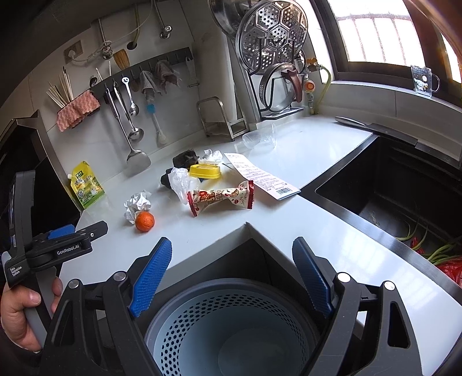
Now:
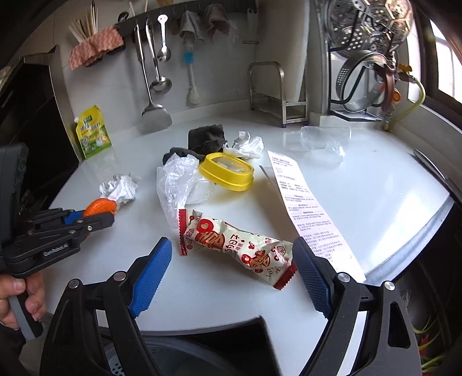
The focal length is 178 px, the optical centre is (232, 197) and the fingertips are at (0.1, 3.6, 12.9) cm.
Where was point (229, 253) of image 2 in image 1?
[218, 196]
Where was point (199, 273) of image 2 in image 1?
[206, 219]
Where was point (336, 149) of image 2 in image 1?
[269, 140]
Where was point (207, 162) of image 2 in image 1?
[192, 169]
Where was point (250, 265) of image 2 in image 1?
[230, 196]
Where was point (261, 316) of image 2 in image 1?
[246, 222]
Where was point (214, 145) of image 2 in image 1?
[192, 161]
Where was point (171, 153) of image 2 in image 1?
[169, 171]
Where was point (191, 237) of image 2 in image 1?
[197, 200]
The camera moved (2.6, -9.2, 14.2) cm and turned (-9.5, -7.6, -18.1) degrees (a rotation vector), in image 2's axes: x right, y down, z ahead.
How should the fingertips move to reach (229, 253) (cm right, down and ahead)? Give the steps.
In image 1: (218, 196)
Lens distortion: small
With the camera's turn undone = (218, 196) rotated by (9.5, 7.6, 18.1) degrees = (247, 166)
Disparity in y = 166 - 253 = -87 px
Pixels from centre = 166 - 197 = -31 px
Depth = (focal length · move down - pixels from centre · move ahead) / disparity = (178 · (-9.2) - (-31) · 14.2) / (-87) = (-1637.6 - (-440.2)) / (-87) = -1197.4 / (-87) = 13.8 cm
Right of the camera ≈ -0.3 cm
Down from the camera ≈ 4.5 cm
Offset = (right, down, depth) - fingertips = (-0.3, 4.5, 13.8) - (0.1, 3.6, 12.9) = (-0.4, 0.9, 0.9) cm
Would the fingertips close on that exact spot? maybe
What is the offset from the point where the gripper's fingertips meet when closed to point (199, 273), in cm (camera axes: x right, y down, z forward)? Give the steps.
In image 1: (206, 219)
Lens distortion: small
With the camera's turn undone = (206, 219) rotated by (9.5, 7.6, 18.1) degrees = (229, 184)
Disparity in y = 184 - 273 = -89 px
Pixels from centre = 184 - 197 = -13 px
Depth = (focal length · move down - pixels from centre · move ahead) / disparity = (178 · (-9.2) - (-13) · 14.2) / (-89) = (-1637.6 - (-184.6)) / (-89) = -1453 / (-89) = 16.3 cm
Right of the camera ≈ -3.3 cm
Down from the camera ≈ 7.6 cm
Offset = (right, down, depth) - fingertips = (-3.3, 7.6, 16.3) - (0.1, 3.6, 12.9) = (-3.4, 4.0, 3.4) cm
Would the fingertips close on that exact spot? no
